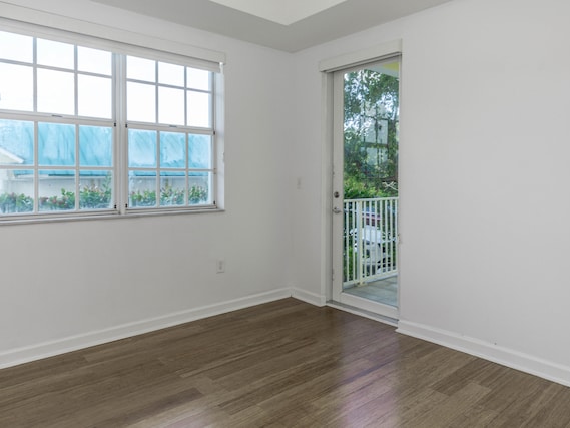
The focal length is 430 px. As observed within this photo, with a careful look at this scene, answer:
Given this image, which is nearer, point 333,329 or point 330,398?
point 330,398

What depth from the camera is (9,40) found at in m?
2.81

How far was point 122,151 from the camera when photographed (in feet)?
10.9

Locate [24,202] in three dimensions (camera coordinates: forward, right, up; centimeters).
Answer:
(292, -181, 8)

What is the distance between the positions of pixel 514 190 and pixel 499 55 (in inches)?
35.6

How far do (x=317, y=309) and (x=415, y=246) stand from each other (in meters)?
1.19

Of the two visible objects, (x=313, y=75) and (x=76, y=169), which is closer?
(x=76, y=169)

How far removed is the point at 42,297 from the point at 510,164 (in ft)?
10.8

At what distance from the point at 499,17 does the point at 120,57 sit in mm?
2724

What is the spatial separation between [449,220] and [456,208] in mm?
98

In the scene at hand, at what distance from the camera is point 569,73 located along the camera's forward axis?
2604mm

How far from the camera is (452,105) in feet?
10.3

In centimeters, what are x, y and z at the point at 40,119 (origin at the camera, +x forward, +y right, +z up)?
(292, -170, 65)

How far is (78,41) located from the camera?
301cm

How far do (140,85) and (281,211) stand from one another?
5.97 feet

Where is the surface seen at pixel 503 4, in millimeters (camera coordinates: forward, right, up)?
(2850, 1432, 1374)

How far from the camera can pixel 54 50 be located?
299 centimetres

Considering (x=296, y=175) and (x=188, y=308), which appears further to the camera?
(x=296, y=175)

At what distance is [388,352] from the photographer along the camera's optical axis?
3076 mm

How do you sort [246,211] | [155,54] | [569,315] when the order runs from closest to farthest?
[569,315] → [155,54] → [246,211]

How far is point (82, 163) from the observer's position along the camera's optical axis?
124 inches

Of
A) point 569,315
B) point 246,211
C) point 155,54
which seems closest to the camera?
point 569,315

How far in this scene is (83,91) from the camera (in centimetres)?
313
